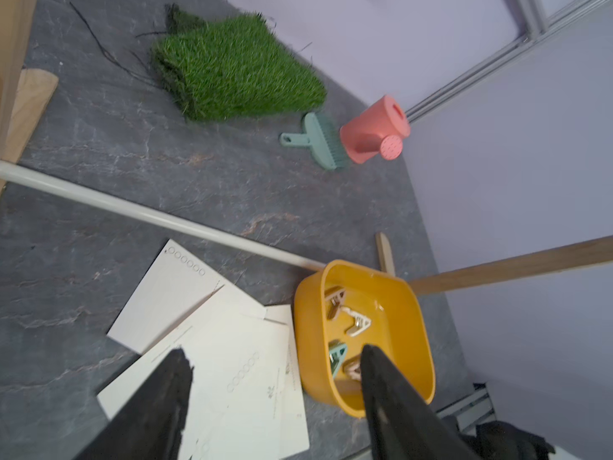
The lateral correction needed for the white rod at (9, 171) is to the left.
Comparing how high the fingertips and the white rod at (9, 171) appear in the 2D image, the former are lower.
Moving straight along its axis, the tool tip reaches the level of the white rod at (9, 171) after 0.15 m.
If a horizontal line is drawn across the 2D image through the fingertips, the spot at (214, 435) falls below it.
